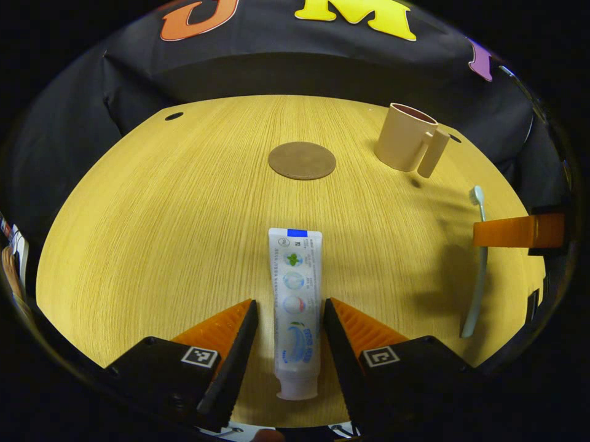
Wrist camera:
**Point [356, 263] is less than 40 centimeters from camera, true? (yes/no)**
yes

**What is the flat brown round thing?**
It looks like a coaster.

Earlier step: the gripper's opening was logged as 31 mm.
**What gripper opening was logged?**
31 mm

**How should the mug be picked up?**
By the handle, keeping it upright.

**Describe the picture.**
A gripper is over a wooden table holding a toothpaste tube, a mug, a toothbrush and a round brown disc, with colourful letters on a dark backdrop behind.

